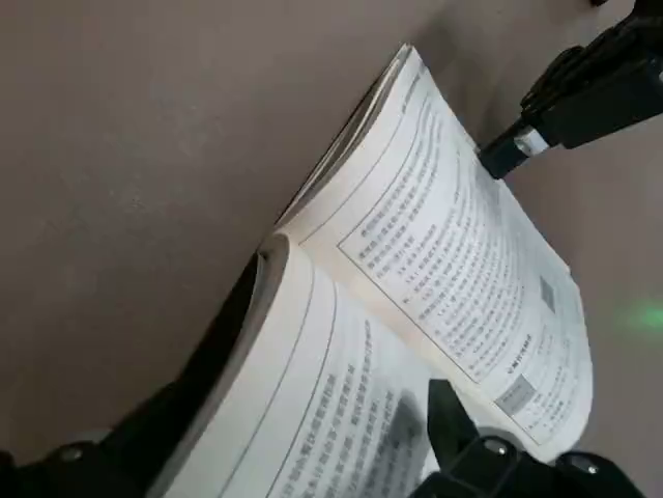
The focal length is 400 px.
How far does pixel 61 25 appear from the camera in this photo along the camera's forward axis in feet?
0.45

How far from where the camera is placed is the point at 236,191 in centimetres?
16.8

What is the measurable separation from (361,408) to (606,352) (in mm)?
348

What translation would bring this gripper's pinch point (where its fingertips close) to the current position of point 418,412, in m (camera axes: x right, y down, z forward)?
(0.042, 0.012, 0.003)

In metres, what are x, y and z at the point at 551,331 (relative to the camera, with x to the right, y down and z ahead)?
(0.137, 0.048, 0.250)

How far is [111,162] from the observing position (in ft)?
0.46

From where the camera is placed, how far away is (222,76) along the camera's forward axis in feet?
0.56

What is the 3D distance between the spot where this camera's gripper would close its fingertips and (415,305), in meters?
0.07

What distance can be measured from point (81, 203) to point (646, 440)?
1.741ft

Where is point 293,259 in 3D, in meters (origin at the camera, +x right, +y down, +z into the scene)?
(-0.014, 0.002, 0.143)

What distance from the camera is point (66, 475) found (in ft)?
0.29

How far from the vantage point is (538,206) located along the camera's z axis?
334 mm

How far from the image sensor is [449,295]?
20.2cm

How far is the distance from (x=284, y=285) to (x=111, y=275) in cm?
5.9

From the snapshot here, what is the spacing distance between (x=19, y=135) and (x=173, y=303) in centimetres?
7.1

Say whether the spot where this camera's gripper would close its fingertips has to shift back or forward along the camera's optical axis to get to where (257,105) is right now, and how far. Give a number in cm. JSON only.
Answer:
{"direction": "forward", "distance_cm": 2.4}

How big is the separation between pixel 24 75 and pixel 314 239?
112mm

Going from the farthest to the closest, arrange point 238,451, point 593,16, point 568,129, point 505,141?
point 593,16 > point 505,141 > point 568,129 > point 238,451

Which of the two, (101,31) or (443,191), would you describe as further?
(443,191)

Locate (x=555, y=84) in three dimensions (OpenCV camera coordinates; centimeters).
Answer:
(13.7, -10.5, 24.6)

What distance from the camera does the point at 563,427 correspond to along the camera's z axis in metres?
0.25

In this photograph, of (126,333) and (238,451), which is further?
(126,333)

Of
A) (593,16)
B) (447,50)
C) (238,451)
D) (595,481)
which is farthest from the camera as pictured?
(593,16)

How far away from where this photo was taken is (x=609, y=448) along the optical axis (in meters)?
0.35

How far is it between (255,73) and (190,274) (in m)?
0.10

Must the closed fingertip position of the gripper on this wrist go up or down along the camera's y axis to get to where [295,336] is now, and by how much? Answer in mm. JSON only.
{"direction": "up", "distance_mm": 24}

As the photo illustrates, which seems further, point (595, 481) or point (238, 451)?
point (238, 451)
